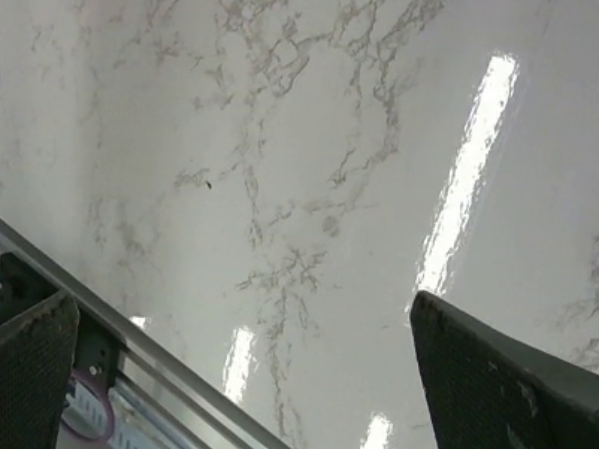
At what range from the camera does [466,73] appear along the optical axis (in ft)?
0.976

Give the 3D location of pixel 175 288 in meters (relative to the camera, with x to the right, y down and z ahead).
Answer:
(-0.099, 0.051, 0.458)

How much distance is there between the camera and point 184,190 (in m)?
0.432

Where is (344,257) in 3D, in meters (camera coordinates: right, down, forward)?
(0.027, 0.020, 0.359)

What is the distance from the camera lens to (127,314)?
0.503 m

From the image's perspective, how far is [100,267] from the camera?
0.514 meters

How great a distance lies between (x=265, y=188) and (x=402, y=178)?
99mm

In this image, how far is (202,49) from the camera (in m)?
0.396

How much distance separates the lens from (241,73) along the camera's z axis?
380 millimetres

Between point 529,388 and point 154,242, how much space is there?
0.403 metres

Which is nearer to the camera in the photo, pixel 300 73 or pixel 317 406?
pixel 300 73

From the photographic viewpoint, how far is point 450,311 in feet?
0.432

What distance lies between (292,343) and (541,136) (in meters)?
0.205

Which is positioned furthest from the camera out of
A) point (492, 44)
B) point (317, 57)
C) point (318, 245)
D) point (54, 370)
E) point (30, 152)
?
point (30, 152)

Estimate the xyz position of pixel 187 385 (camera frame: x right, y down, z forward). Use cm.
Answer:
(-9.1, 13.1, 46.8)

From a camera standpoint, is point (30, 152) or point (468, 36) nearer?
point (468, 36)

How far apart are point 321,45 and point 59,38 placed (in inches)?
10.75

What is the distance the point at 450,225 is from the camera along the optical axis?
12.48 inches

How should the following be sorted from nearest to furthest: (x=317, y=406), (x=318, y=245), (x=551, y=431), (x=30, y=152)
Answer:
(x=551, y=431)
(x=318, y=245)
(x=317, y=406)
(x=30, y=152)

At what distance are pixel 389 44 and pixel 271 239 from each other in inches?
5.74

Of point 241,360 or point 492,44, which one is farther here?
point 241,360

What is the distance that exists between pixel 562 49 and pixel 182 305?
314 mm

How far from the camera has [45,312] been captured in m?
0.125
